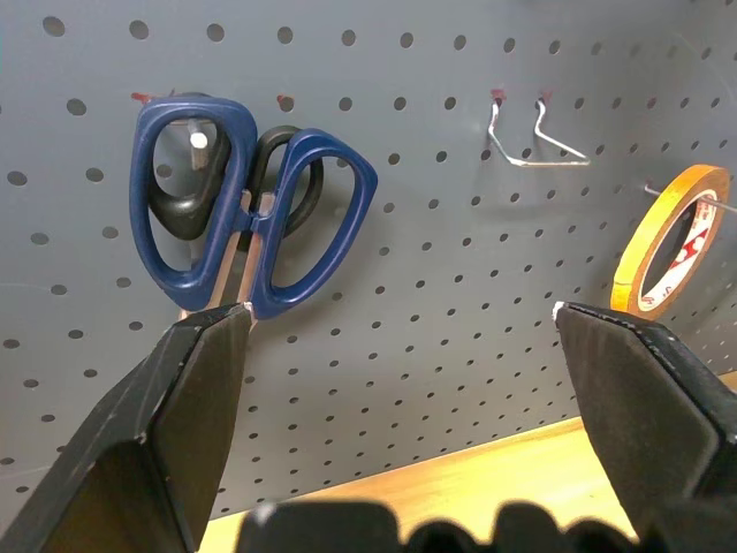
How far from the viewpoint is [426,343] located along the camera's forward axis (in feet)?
0.91

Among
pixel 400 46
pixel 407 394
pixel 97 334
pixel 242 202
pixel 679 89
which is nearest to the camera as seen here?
pixel 242 202

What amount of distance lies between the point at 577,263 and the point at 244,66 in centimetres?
22.4

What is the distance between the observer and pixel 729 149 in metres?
0.27

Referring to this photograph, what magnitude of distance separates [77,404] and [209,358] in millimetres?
196

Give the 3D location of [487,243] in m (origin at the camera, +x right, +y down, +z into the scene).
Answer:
(0.066, -0.019, 0.251)

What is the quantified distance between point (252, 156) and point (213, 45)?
0.150 feet

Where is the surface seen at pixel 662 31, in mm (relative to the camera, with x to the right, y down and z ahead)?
(142, -120, 216)

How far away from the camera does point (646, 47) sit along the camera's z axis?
217 millimetres

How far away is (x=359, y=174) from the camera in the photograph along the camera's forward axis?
0.526 ft

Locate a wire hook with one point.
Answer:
(538, 133)

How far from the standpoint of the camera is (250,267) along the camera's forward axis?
168 mm

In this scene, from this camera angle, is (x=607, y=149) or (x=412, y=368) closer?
(x=607, y=149)

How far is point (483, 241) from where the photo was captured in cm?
24.9

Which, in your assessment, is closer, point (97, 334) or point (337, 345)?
point (97, 334)

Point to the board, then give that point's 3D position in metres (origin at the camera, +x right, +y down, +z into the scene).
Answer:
(399, 311), at (0.017, 0.019, 0.255)

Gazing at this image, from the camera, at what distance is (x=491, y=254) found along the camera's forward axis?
0.839ft

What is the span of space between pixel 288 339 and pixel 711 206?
0.26 m

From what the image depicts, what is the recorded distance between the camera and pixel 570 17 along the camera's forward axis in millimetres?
197
